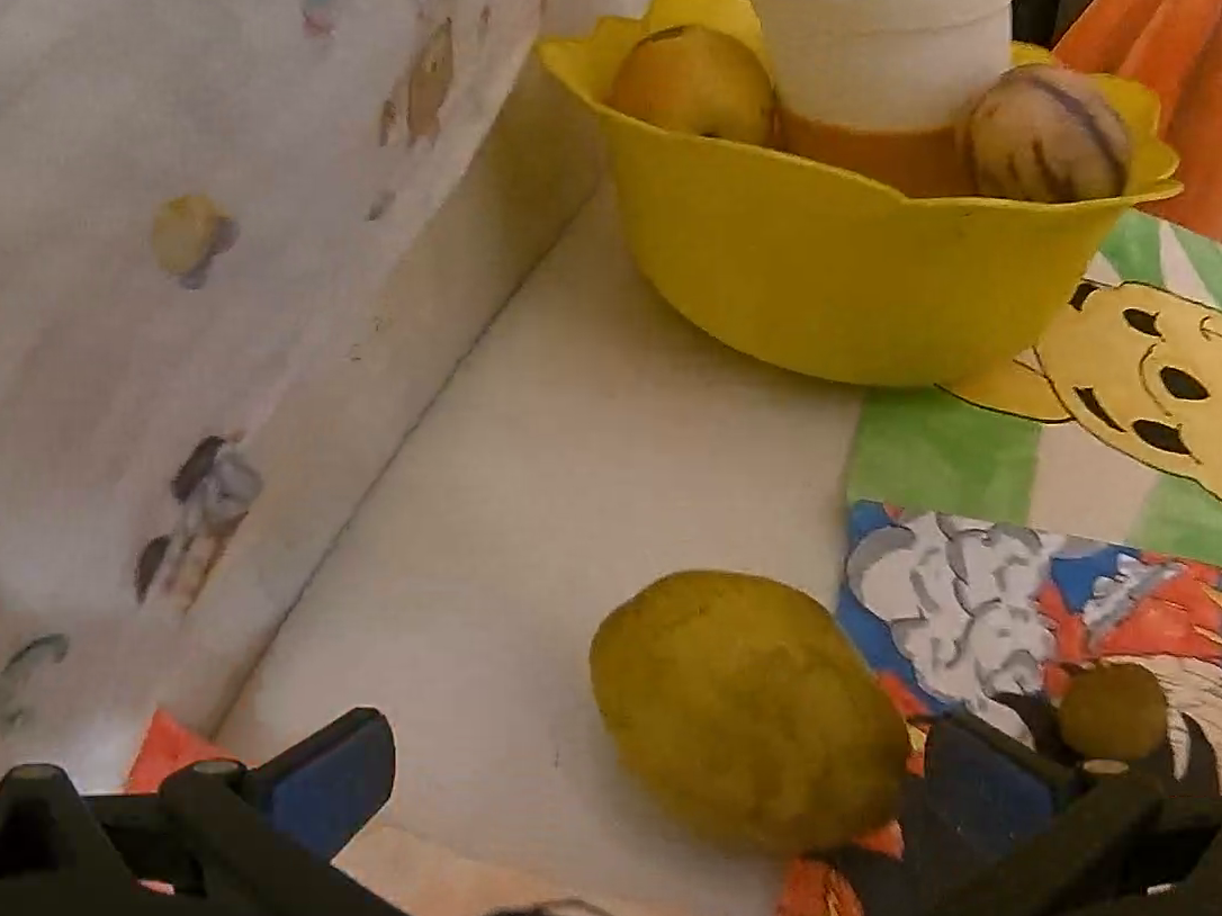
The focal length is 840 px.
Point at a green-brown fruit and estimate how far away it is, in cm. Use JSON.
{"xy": [737, 700], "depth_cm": 14.9}
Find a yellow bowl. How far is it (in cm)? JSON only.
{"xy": [811, 269], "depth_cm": 21.9}
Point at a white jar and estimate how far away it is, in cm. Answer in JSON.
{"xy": [887, 5], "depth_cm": 18.4}
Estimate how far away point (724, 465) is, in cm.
25.0
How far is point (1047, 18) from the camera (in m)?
0.48
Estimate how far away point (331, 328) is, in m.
0.16
